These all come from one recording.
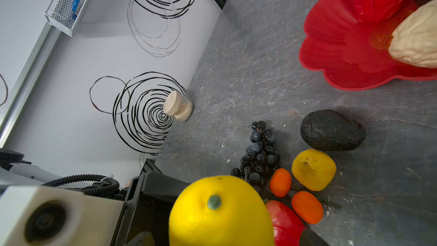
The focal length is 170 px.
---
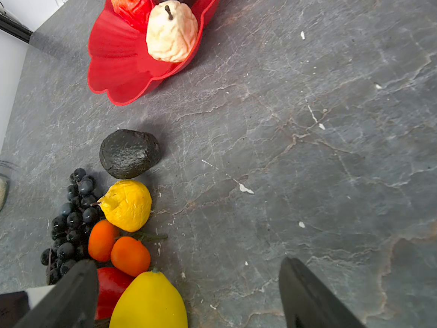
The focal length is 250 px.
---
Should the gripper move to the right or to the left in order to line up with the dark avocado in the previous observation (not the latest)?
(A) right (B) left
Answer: A
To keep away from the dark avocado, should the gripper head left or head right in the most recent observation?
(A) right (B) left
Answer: A
